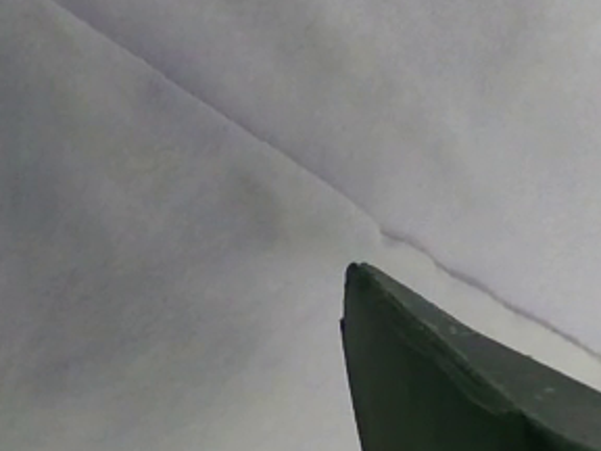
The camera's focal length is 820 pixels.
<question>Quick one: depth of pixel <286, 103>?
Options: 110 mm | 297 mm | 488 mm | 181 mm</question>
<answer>181 mm</answer>
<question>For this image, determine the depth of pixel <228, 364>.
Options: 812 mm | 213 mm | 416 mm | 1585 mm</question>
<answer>213 mm</answer>
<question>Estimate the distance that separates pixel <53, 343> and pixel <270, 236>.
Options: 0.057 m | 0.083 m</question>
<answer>0.057 m</answer>
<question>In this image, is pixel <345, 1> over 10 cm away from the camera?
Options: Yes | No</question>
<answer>Yes</answer>
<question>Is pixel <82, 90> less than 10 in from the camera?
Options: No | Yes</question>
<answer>Yes</answer>
